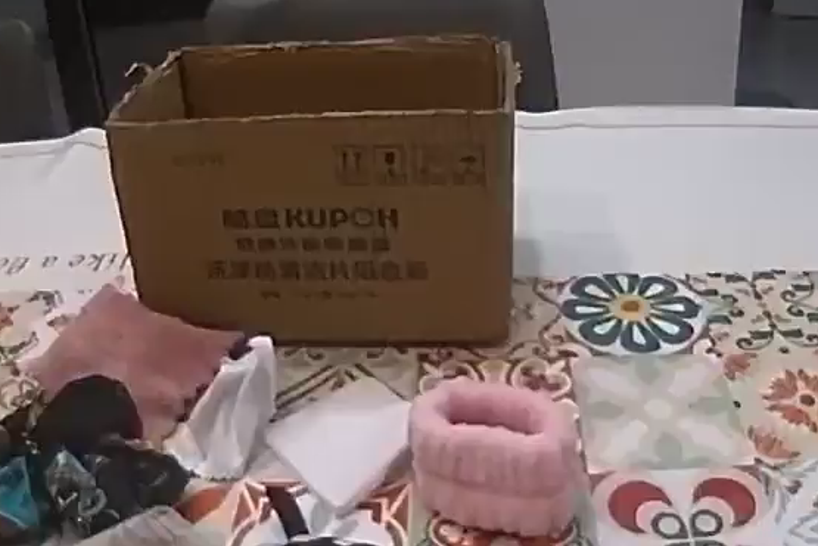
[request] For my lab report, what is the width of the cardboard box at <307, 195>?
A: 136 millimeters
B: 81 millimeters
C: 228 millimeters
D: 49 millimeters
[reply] C: 228 millimeters
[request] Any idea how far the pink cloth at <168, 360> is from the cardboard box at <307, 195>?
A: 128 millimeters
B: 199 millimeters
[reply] A: 128 millimeters
